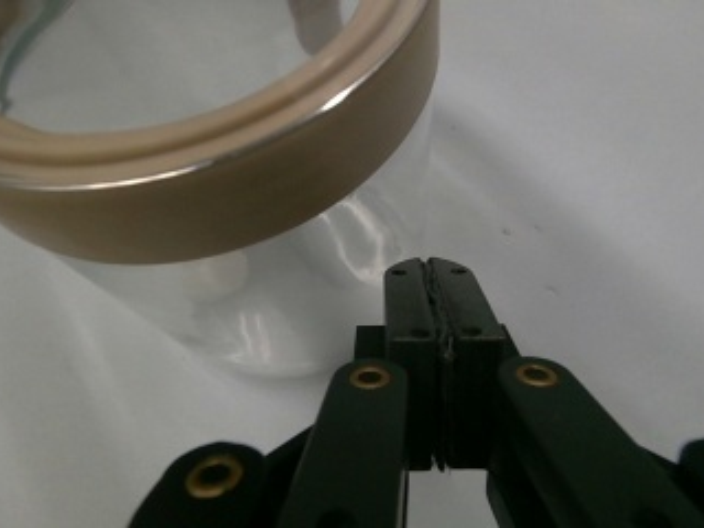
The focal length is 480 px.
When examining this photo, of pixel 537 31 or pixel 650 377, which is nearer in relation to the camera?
pixel 650 377

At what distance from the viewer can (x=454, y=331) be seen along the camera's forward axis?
76 mm

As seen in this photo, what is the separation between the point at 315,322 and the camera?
12.7 cm

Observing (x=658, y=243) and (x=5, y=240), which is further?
(x=5, y=240)

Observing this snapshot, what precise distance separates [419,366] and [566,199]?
0.102 metres

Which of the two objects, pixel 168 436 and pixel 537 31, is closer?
pixel 168 436

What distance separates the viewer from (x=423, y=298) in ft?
0.287

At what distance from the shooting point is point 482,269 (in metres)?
0.142

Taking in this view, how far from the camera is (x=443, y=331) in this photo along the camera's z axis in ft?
0.260

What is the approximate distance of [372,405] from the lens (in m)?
0.063

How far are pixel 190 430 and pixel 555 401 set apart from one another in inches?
4.00

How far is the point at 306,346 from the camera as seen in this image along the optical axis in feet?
0.414

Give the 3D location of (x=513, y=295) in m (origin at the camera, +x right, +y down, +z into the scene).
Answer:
(0.047, 0.009, 0.137)

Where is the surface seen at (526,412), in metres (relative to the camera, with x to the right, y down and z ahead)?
(0.022, 0.019, 0.060)

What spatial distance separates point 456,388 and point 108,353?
0.111 m

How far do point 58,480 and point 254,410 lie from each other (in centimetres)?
5.3

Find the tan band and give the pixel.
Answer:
[249, 166]

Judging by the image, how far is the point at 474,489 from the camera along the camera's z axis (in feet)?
0.379
